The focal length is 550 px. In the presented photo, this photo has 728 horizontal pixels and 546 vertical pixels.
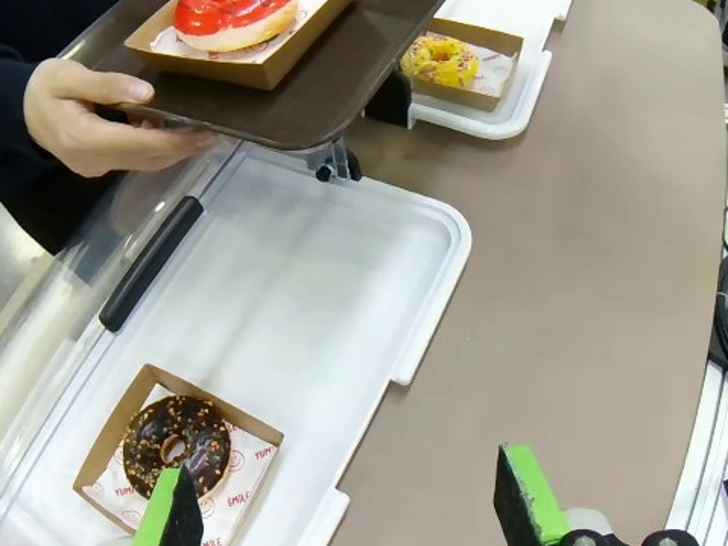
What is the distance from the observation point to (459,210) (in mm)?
546

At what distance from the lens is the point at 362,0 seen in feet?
1.267

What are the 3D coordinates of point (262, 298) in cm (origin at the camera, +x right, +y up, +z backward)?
(-9.4, -2.4, -50.1)

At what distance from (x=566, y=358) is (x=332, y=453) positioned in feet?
0.718

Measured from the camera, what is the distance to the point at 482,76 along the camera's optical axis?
63.9cm

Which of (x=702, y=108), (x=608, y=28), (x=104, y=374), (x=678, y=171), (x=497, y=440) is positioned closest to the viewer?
(x=497, y=440)

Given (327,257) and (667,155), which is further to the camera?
(667,155)

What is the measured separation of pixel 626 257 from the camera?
20.01 inches

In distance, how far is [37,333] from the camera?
30.2cm

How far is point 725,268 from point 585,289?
1.082ft

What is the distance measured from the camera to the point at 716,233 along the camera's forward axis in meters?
0.517

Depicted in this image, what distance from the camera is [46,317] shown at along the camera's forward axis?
30.7 cm

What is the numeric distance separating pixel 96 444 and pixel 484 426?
32.6 centimetres

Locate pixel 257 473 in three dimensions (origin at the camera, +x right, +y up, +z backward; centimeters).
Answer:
(-8.4, -16.0, -41.2)

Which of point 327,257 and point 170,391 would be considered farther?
point 327,257

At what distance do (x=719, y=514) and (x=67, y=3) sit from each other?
3.133ft

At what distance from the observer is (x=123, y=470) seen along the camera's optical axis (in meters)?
0.405

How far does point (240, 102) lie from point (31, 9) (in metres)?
0.370

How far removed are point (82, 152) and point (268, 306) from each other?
22.6cm

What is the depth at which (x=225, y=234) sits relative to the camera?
0.543 meters

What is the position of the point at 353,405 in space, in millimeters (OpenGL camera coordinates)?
(-8, -109, -445)

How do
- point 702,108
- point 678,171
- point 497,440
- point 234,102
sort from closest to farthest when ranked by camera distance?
point 234,102 < point 497,440 < point 678,171 < point 702,108

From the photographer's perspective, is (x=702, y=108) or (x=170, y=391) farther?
(x=702, y=108)
